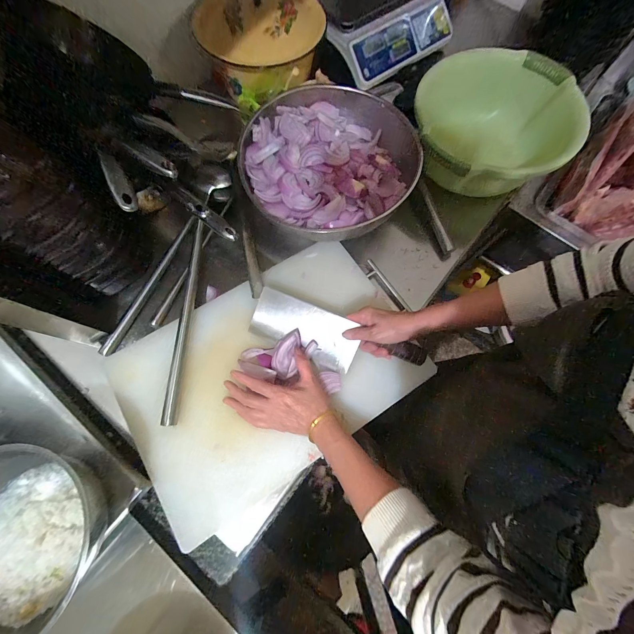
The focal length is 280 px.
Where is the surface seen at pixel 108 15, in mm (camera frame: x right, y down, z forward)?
(-384, -554, 510)

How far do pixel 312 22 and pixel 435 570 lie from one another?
0.93 m

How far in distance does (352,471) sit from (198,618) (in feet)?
1.16

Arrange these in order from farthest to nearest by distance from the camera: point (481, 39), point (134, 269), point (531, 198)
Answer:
1. point (481, 39)
2. point (531, 198)
3. point (134, 269)

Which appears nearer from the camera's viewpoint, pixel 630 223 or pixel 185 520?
pixel 185 520

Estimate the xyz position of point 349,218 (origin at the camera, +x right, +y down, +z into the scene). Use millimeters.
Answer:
(57, -174, 490)

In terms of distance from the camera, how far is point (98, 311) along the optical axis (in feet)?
1.68

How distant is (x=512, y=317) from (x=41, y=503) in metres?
0.66

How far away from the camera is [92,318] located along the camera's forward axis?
0.51 meters

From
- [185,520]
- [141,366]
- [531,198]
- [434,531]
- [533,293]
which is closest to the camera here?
[434,531]

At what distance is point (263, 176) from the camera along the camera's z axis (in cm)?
52.0

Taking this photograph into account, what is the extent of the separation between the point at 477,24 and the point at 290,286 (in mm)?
894

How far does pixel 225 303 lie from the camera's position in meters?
0.50

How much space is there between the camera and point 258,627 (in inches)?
23.59

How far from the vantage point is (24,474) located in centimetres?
37.9

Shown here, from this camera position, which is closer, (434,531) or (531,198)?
(434,531)

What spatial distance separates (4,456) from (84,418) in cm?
10.8

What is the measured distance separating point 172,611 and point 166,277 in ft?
1.77

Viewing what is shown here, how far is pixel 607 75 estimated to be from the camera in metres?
0.71

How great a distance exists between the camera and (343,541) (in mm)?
802

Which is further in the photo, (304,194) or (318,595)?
(318,595)

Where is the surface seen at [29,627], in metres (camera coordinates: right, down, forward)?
(-0.327, 0.354, 0.316)

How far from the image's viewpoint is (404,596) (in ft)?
0.84
